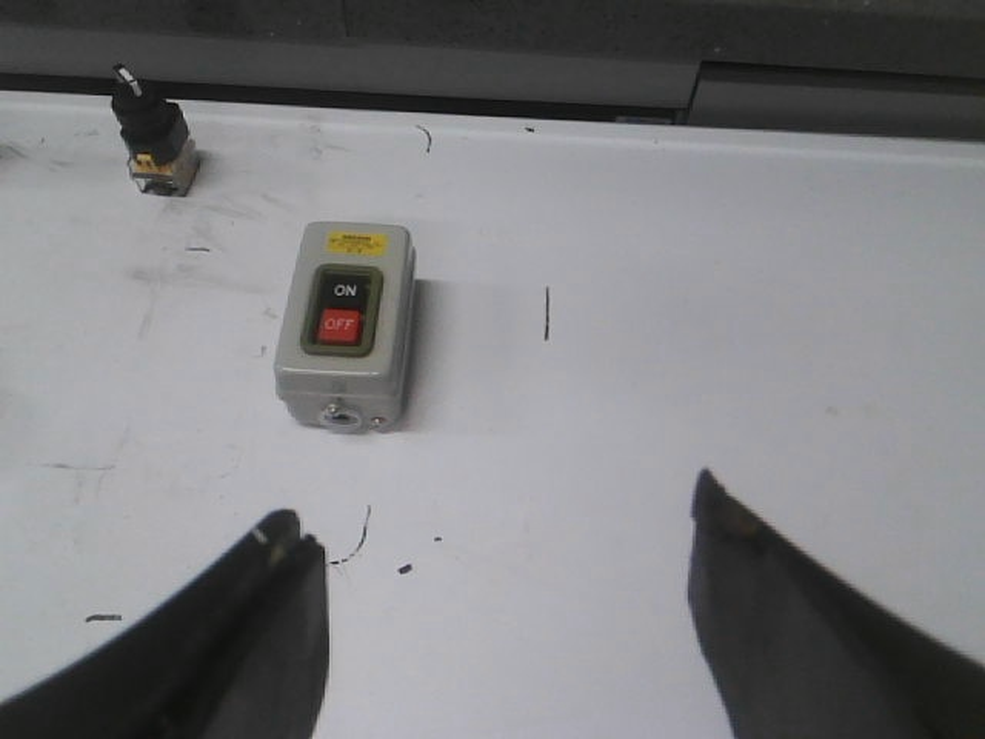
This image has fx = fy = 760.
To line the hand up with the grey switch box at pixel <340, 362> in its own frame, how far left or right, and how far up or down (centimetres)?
left 7.2 centimetres, down 5.5 centimetres
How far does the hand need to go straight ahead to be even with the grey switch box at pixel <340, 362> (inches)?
8.8 inches
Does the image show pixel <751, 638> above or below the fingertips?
below
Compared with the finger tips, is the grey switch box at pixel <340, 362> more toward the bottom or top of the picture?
top
